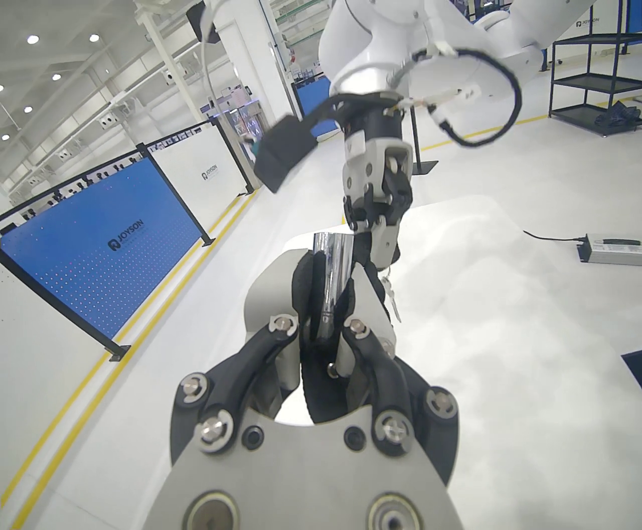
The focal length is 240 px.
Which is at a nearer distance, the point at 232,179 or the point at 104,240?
the point at 104,240

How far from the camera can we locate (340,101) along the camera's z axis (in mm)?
201

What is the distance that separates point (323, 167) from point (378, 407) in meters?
3.785

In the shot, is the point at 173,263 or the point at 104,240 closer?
the point at 104,240

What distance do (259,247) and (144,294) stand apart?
3.632 ft

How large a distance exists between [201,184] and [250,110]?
2.378 m

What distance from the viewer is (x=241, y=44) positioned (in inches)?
153.71

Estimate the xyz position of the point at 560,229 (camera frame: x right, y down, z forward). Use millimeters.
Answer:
(1378, -216, 1215)

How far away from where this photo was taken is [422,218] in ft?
2.107

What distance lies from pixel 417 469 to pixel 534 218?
6.192 ft

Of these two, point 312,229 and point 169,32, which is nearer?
point 312,229

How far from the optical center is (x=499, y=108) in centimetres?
281.3

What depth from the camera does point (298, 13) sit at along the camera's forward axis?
14.833 ft

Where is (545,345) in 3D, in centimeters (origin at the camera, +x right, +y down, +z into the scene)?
(33.2, 10.6, 31.3)

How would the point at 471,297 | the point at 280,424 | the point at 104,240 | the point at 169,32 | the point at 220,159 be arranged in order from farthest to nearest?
1. the point at 169,32
2. the point at 220,159
3. the point at 104,240
4. the point at 471,297
5. the point at 280,424

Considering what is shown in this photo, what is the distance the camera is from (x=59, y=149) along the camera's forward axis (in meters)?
4.947

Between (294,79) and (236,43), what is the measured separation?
47.56 inches

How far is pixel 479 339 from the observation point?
35.7cm

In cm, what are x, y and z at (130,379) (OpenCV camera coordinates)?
(-117.7, 72.9, 153.7)

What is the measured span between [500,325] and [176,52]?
6861 millimetres

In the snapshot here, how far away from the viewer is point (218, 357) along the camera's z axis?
4.603ft

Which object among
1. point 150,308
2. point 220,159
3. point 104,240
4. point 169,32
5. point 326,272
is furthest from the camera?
point 169,32

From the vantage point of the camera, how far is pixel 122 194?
200.3cm
